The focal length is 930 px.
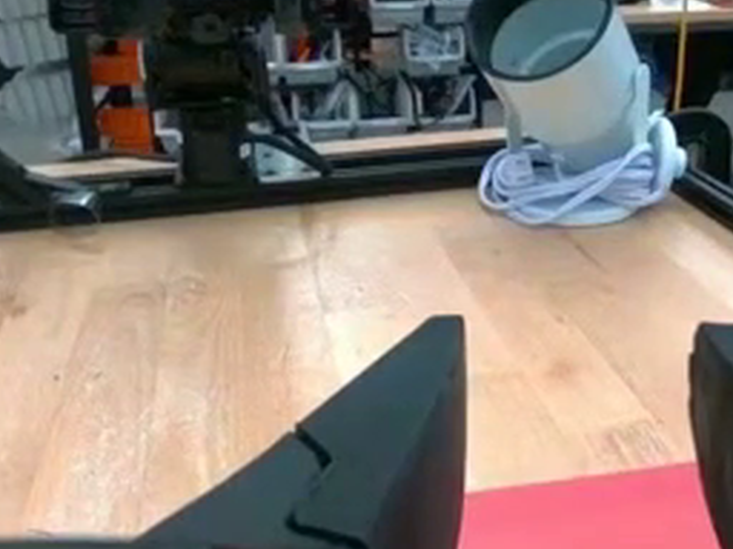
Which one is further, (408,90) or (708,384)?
(408,90)

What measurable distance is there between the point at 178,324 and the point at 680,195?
0.40m

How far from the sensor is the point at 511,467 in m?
0.41

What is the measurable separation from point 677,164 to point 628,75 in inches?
3.57

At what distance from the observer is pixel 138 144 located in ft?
8.59

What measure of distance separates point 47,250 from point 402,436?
2.155 feet

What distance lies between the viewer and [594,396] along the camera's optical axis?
18.10 inches

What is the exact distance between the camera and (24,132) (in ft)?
10.20

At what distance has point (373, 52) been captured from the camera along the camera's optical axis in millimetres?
2319

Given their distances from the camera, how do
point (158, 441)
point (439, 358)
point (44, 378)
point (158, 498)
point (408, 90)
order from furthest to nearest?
point (408, 90), point (44, 378), point (158, 441), point (158, 498), point (439, 358)

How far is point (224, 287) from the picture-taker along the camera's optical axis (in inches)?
24.15

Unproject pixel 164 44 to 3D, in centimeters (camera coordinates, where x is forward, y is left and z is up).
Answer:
(68.0, 14.4, 16.8)

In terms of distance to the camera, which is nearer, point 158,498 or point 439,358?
point 439,358

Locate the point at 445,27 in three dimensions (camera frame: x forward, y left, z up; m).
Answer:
(2.247, -0.197, 0.615)

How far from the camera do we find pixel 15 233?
0.72m

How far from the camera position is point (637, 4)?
2273 millimetres

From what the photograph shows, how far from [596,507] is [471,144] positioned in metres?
0.49

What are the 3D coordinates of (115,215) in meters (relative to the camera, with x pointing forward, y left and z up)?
(0.734, 0.188, 0.047)

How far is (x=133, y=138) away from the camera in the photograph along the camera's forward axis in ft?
8.60

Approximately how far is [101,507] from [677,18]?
208.7 cm

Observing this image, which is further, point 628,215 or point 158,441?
point 628,215

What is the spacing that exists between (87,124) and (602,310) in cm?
237.1

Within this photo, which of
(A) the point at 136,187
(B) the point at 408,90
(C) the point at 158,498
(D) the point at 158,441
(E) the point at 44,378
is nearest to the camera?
(C) the point at 158,498
